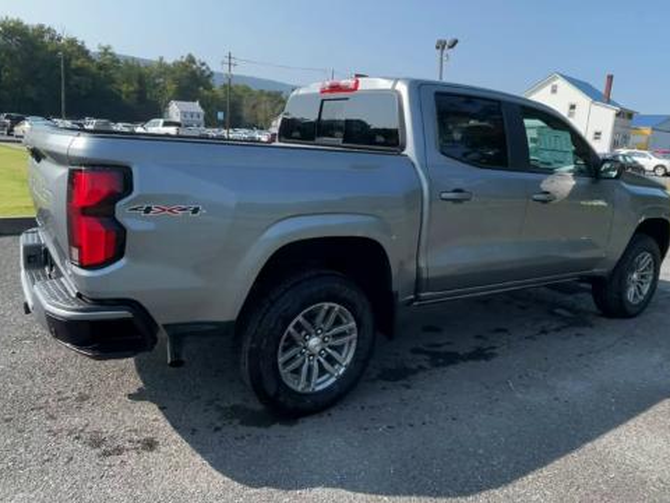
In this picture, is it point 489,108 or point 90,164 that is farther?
point 489,108

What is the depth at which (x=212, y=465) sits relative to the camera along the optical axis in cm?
281

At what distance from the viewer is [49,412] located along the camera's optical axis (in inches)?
126

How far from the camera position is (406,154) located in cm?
355

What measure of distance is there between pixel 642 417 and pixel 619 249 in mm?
2126

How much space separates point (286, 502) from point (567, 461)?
59.0 inches

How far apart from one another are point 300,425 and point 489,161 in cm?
219

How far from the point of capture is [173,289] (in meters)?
2.75

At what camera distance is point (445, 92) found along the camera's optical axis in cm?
382

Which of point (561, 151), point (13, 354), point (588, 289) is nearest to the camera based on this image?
point (13, 354)

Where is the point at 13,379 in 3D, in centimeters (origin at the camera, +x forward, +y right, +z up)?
(354, -198, -79)

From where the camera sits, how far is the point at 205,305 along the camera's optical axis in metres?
2.87

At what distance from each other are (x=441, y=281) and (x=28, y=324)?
314cm

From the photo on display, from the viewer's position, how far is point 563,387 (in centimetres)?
386

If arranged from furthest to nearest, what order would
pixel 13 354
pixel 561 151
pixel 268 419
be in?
pixel 561 151, pixel 13 354, pixel 268 419

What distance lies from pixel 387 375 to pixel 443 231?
3.56ft

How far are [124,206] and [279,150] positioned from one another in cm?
81

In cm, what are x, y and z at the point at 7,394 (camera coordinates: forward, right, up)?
(335, -191, -83)

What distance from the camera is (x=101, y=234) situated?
2.55 meters

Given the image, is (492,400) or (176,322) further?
(492,400)

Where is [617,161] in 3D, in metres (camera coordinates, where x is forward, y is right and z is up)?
(4.75, 2.39, 0.76)

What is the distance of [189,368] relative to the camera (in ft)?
12.7
